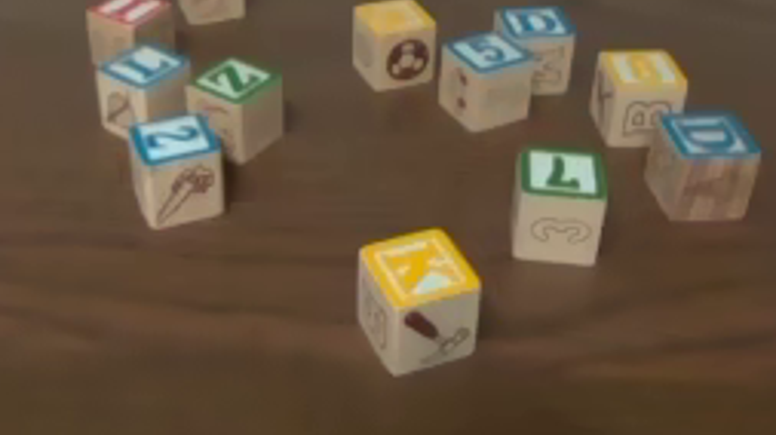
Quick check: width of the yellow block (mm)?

approx. 41 mm

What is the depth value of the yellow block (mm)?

approx. 305 mm

